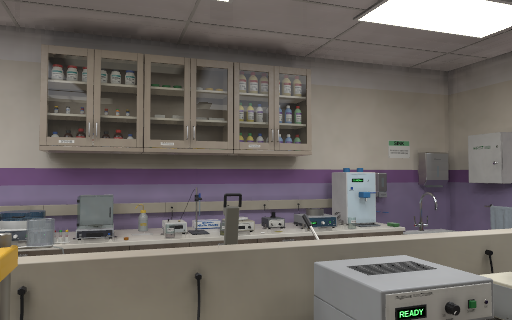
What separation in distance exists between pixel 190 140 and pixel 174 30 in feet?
2.83

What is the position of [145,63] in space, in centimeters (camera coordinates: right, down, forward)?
(-83.8, -73.2, 310.9)

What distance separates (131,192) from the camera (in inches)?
131.05

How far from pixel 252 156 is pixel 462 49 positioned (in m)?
2.11

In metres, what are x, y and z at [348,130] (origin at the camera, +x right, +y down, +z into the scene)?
(0.905, -0.289, 4.011)

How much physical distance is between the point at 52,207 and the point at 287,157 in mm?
1992

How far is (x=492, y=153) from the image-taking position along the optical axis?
3731 millimetres

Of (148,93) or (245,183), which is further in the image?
(245,183)

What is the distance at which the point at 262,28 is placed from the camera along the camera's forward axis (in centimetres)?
314.6

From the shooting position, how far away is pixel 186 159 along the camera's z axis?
348.4cm

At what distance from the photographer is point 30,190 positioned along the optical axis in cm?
309.2

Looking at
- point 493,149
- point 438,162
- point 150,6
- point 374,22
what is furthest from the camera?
point 438,162

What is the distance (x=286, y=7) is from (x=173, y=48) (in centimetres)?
116.5

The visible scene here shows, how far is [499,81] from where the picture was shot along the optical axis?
384.1cm

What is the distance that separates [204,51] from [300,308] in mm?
2822

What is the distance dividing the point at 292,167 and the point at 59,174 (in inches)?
77.23

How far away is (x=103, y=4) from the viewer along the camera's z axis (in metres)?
2.70

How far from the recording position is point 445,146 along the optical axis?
4393 millimetres

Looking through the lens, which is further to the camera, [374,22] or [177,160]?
[177,160]

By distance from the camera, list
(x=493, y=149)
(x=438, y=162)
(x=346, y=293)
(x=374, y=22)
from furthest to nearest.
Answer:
(x=438, y=162) > (x=493, y=149) > (x=374, y=22) > (x=346, y=293)

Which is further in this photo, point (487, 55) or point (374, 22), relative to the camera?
point (487, 55)

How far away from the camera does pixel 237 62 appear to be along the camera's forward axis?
3349 millimetres

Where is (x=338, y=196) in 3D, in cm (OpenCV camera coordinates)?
(73.9, 32.7, 367.3)
